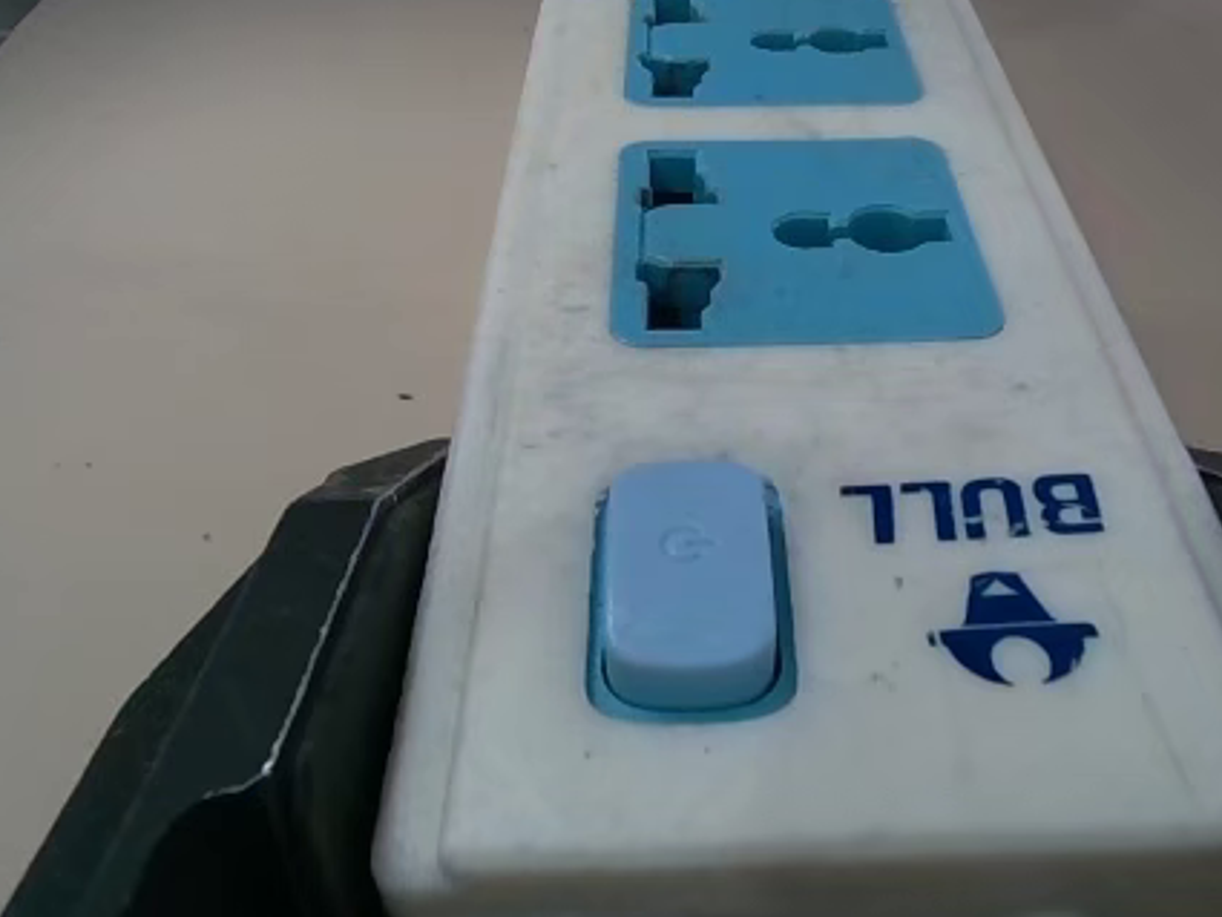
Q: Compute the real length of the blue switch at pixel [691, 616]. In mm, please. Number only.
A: 16
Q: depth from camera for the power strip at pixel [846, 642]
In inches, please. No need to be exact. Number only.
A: 3
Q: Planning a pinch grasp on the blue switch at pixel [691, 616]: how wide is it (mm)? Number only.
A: 11
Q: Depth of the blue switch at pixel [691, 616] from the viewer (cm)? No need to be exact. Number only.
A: 7
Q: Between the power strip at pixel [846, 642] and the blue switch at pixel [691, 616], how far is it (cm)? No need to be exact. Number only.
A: 1
